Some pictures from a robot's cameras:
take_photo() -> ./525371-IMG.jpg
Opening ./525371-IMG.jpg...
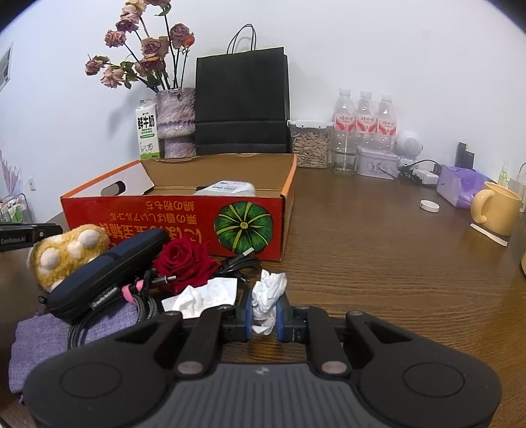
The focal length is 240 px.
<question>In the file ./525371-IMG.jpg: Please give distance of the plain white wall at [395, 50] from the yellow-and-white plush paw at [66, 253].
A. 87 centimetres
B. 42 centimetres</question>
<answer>A. 87 centimetres</answer>
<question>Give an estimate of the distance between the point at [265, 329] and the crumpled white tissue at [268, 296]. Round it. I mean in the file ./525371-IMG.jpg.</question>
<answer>2 centimetres</answer>
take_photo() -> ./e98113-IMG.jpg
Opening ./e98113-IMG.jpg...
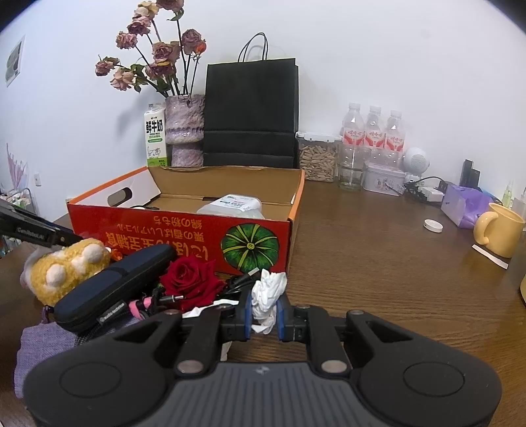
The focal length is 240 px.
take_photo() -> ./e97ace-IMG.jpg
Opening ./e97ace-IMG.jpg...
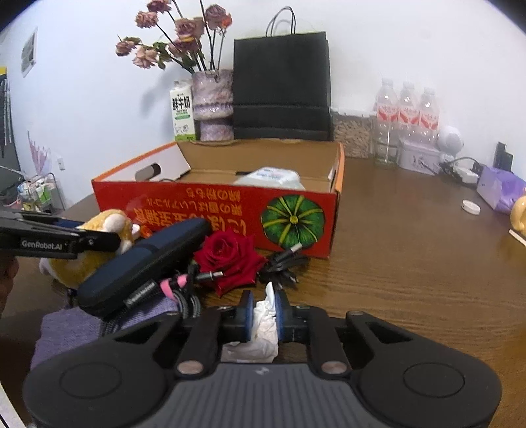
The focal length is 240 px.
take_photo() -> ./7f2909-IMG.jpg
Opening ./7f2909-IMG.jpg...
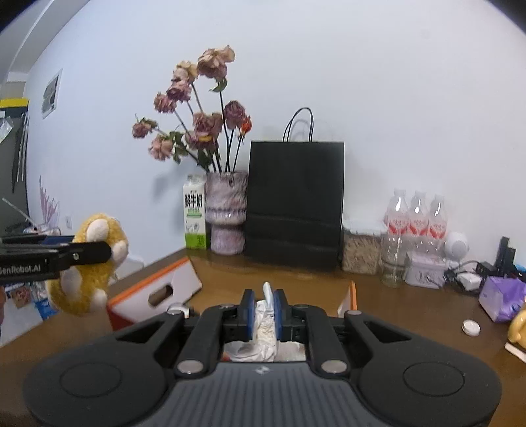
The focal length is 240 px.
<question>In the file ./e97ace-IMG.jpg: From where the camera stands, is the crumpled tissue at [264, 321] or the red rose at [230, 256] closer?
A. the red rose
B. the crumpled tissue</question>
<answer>B. the crumpled tissue</answer>
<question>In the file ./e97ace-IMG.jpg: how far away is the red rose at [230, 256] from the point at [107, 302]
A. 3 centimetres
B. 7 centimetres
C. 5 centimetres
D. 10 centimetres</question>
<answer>D. 10 centimetres</answer>
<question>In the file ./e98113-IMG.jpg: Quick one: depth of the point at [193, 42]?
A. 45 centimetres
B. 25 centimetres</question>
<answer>A. 45 centimetres</answer>
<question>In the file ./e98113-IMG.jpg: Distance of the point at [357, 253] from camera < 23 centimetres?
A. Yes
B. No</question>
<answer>B. No</answer>
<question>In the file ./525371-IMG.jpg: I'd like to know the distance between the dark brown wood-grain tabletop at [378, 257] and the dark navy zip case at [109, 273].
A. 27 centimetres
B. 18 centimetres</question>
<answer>A. 27 centimetres</answer>
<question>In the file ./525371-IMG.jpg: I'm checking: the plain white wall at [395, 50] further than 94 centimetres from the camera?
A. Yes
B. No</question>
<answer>B. No</answer>
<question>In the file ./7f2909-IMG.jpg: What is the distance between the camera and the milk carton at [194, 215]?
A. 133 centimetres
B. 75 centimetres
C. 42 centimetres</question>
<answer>B. 75 centimetres</answer>
